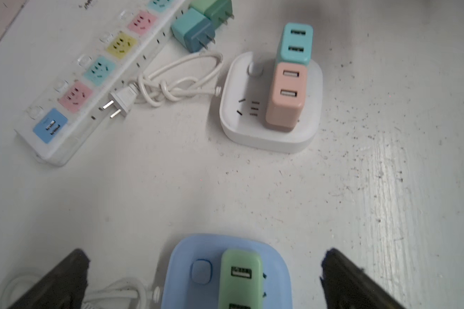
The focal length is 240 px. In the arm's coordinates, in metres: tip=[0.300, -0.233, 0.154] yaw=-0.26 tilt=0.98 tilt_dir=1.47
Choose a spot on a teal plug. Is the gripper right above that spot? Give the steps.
Teal plug: at (295, 43)
Where the gripper would land: (223, 260)
Error right in the picture ≈ 0.070 m
Error up in the picture ≈ 0.153 m
Picture right, in the arm's axes = (cos(yaw), sin(yaw)) = (cos(-0.26), sin(-0.26)) = (0.966, -0.257)
Picture up, in the arm's axes = (-sin(yaw), cos(yaw)) = (0.257, 0.966)
Move = error right × picture right + error up × picture up = 0.070 × (0.966, -0.257) + 0.153 × (0.257, 0.966) = (0.107, 0.130) m
New position = tip + move = (0.300, -0.233) + (0.107, 0.130) = (0.407, -0.103) m
Distance to move = √(0.107² + 0.130²) = 0.168 m
Lined up (within 0.02 m)? 0.168 ≥ 0.02, so no
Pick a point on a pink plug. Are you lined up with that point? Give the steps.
Pink plug: at (283, 96)
Where the gripper would land: (223, 260)
Error right in the picture ≈ 0.052 m
Error up in the picture ≈ 0.106 m
Picture right, in the arm's axes = (cos(yaw), sin(yaw)) = (cos(-0.26), sin(-0.26)) = (0.966, -0.257)
Picture up, in the arm's axes = (-sin(yaw), cos(yaw)) = (0.257, 0.966)
Move = error right × picture right + error up × picture up = 0.052 × (0.966, -0.257) + 0.106 × (0.257, 0.966) = (0.077, 0.089) m
New position = tip + move = (0.300, -0.233) + (0.077, 0.089) = (0.377, -0.144) m
Distance to move = √(0.077² + 0.089²) = 0.118 m
Lined up (within 0.02 m)? 0.118 ≥ 0.02, so no
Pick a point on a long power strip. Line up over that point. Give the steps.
Long power strip: at (101, 71)
Where the gripper would land: (223, 260)
Error right in the picture ≈ -0.149 m
Error up in the picture ≈ 0.196 m
Picture right, in the arm's axes = (cos(yaw), sin(yaw)) = (cos(-0.26), sin(-0.26)) = (0.966, -0.257)
Picture up, in the arm's axes = (-sin(yaw), cos(yaw)) = (0.257, 0.966)
Move = error right × picture right + error up × picture up = -0.149 × (0.966, -0.257) + 0.196 × (0.257, 0.966) = (-0.094, 0.228) m
New position = tip + move = (0.300, -0.233) + (-0.094, 0.228) = (0.206, -0.005) m
Distance to move = √((-0.094)² + 0.228²) = 0.247 m
Lined up already (within 0.02 m)? 0.247 ≥ 0.02, so no
